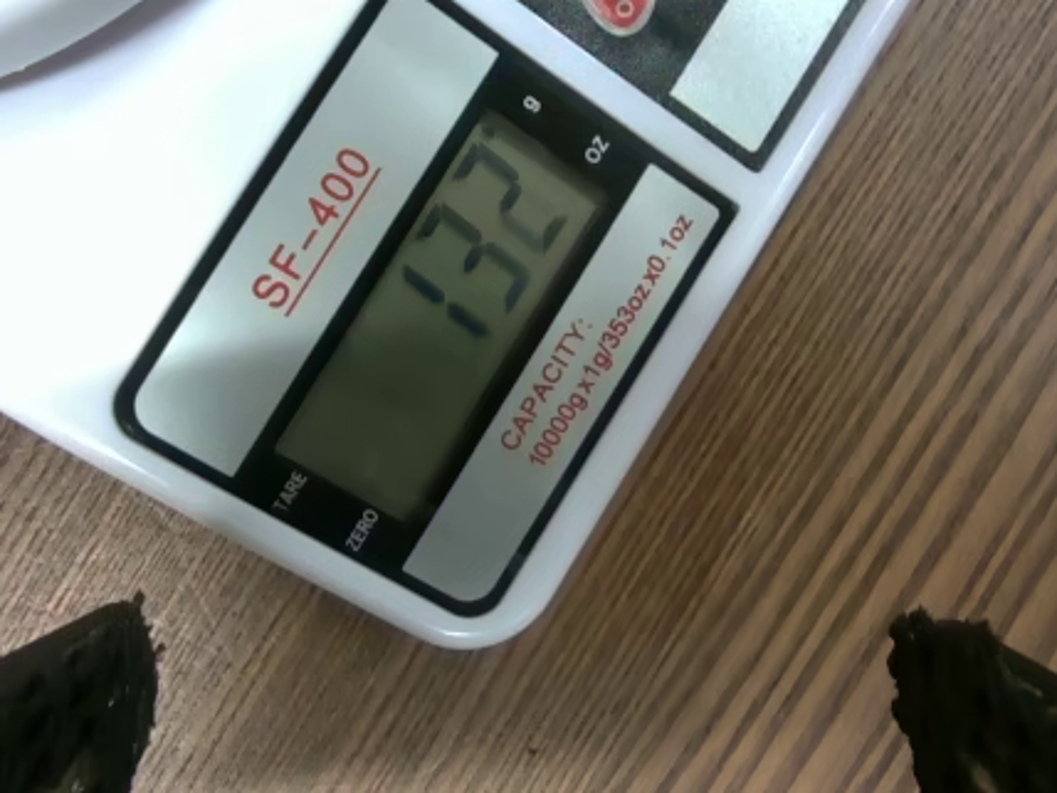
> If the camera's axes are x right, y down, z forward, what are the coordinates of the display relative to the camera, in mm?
[-21, 6, 104]
